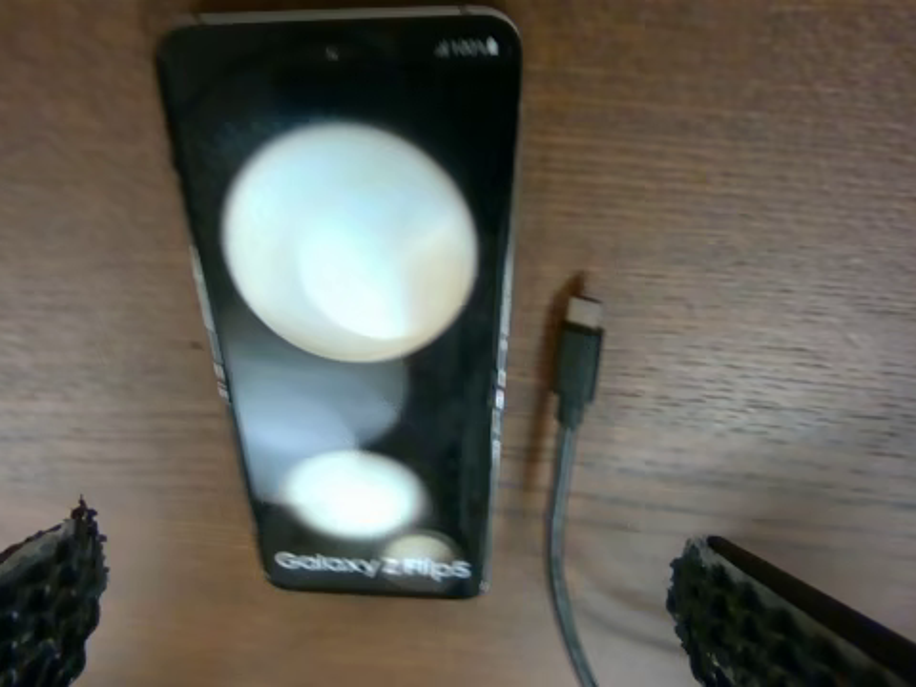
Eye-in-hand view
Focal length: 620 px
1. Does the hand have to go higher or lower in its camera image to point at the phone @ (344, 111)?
up
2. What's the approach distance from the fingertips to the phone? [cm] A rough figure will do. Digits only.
6
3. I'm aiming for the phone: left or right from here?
left
